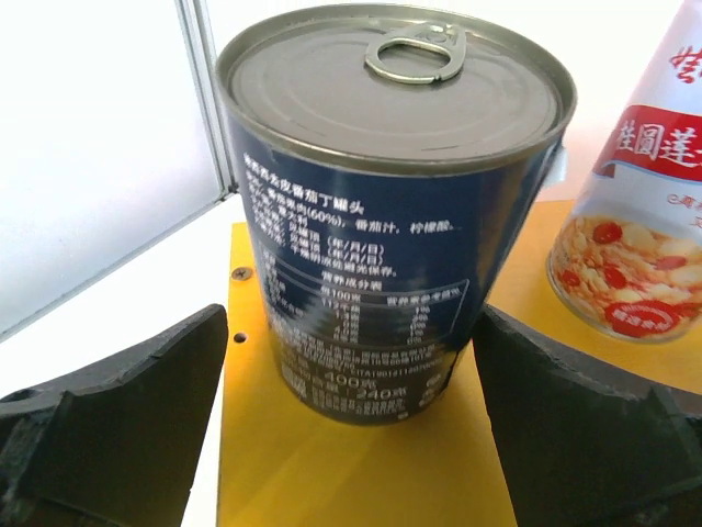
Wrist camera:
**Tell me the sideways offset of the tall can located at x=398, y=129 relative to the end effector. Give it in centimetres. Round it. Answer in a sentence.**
The side offset from the fingertips to the tall can located at x=398, y=129 works out to 1 cm right.

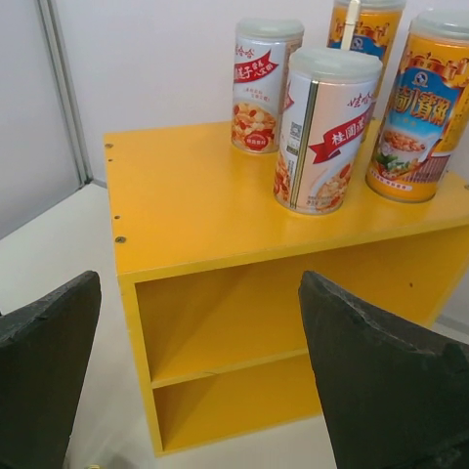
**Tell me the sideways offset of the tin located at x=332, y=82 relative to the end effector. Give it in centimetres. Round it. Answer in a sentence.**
The side offset from the fingertips to the tin located at x=332, y=82 works out to 9 cm right.

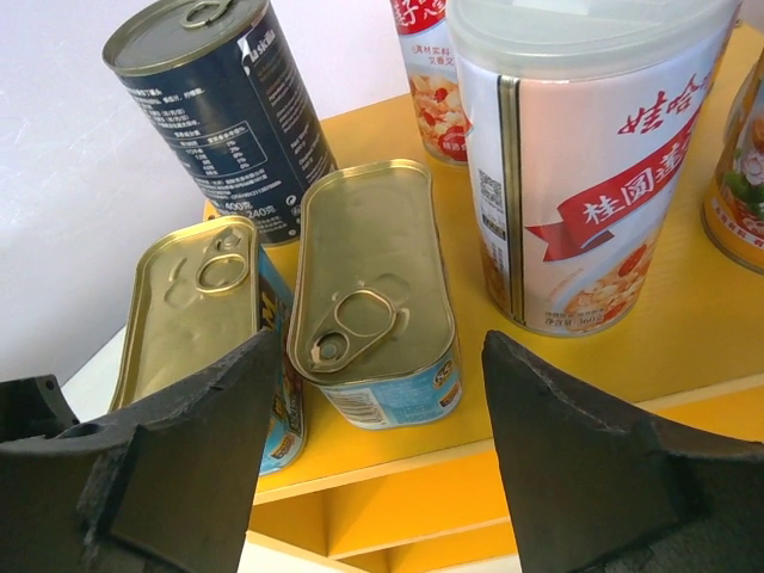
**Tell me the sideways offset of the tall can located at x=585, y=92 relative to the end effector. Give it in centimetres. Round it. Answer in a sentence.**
The side offset from the fingertips to the tall can located at x=585, y=92 works out to 5 cm right.

